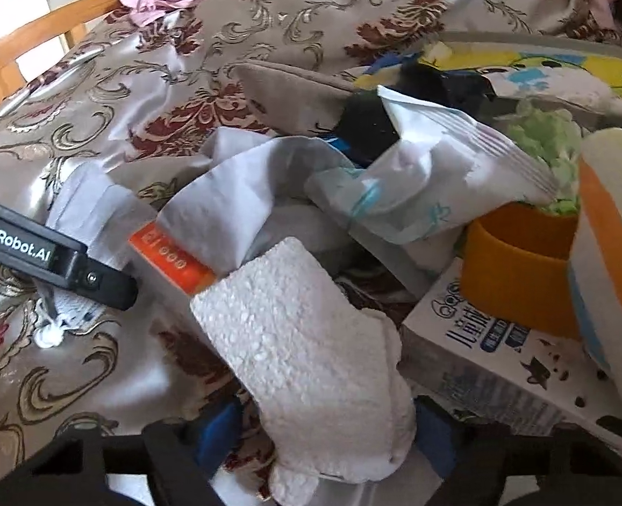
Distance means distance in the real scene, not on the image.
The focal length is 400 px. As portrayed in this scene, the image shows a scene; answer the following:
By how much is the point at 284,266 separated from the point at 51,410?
0.120m

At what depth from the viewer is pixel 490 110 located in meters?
0.202

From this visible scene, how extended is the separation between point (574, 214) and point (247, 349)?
0.126 metres

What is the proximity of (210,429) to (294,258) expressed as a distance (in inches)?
2.74

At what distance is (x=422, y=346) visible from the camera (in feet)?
0.500

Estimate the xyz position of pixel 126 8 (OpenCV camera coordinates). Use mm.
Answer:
(-380, -518, 645)

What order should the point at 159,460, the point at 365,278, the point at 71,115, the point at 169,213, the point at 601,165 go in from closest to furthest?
the point at 159,460, the point at 601,165, the point at 169,213, the point at 365,278, the point at 71,115

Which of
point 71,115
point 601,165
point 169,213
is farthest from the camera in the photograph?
point 71,115

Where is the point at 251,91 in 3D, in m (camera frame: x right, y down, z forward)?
(-0.038, -0.104, 0.239)

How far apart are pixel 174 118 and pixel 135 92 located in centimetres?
6.5

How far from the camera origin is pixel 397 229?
0.488ft

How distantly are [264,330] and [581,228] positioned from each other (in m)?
0.111

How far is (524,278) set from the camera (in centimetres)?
12.8

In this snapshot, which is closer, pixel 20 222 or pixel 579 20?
pixel 20 222

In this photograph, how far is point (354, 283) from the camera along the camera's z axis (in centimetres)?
19.2

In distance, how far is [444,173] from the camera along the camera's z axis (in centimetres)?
12.8

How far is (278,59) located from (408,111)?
39.4 cm

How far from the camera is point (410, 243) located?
0.157 metres

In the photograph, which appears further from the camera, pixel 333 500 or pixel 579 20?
pixel 579 20

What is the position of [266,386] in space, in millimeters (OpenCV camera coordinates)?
(-14, 42, 121)

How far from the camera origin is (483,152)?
0.126 metres

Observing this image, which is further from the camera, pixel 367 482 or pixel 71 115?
pixel 71 115

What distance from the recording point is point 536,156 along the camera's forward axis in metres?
0.189
